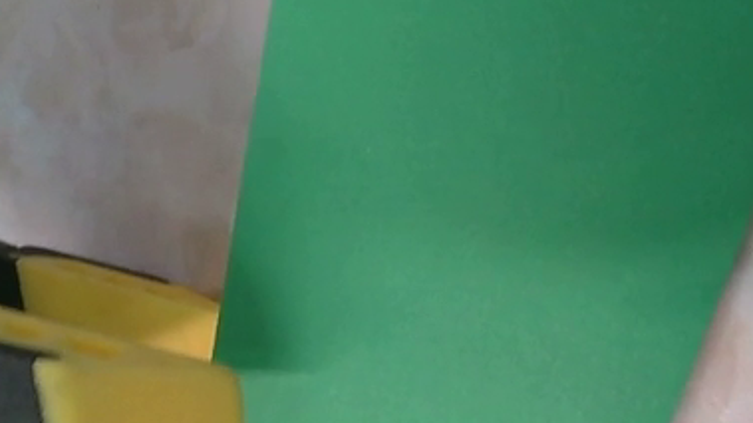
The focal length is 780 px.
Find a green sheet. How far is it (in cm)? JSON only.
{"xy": [519, 122], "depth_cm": 13.4}
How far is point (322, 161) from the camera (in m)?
0.15
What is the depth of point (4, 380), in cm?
11.0
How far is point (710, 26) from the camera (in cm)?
12.3
